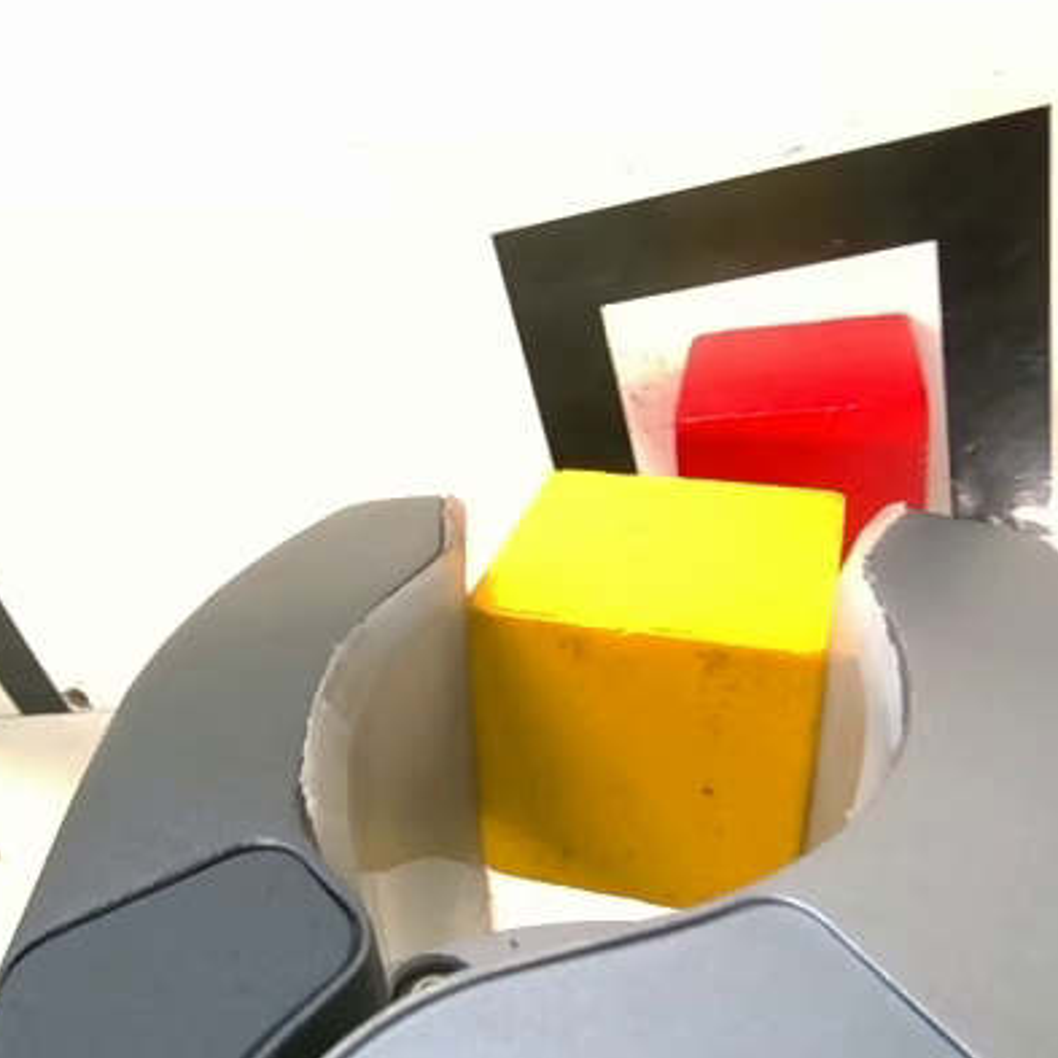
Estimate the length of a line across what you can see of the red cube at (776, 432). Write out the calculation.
Physical span ≈ 3.9 cm
Endpoints: (677, 432), (927, 432)
Span in the image = 927 - 677 = 250 px
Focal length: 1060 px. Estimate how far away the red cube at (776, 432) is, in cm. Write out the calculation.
Distance from the camera = focal length * physical span / span in the image = 1060 * 3.9 / 250 = 16.5 cm
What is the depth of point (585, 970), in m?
0.06
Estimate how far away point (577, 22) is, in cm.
18.0
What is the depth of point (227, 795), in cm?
7.8
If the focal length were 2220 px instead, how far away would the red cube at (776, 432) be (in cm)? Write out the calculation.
Distance from the camera = focal length * physical span / span in the image = 2220 * 3.9 / 250 = 34.6 cm
